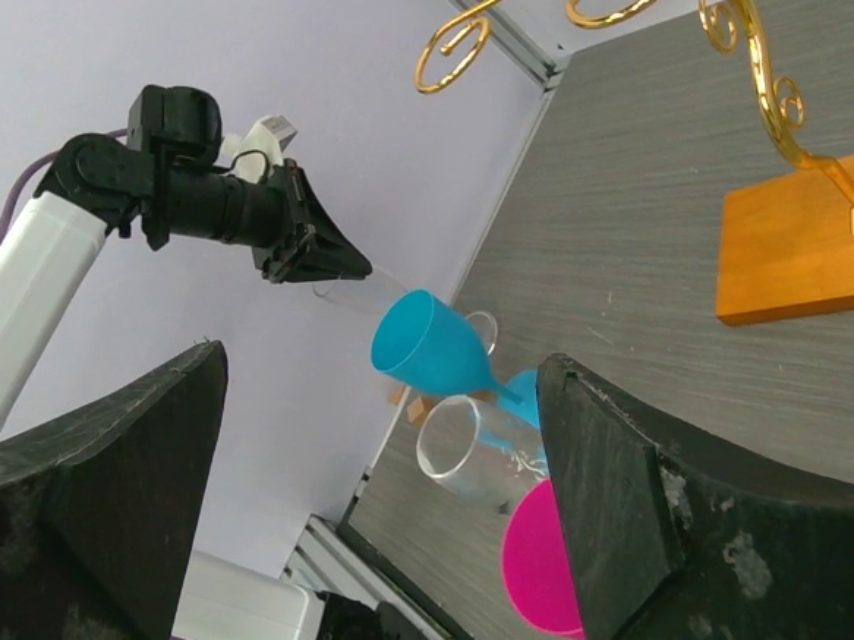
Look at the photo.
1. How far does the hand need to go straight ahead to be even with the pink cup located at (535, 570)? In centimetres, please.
Approximately 2.4 centimeters.
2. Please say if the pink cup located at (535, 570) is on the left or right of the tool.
Should be right.
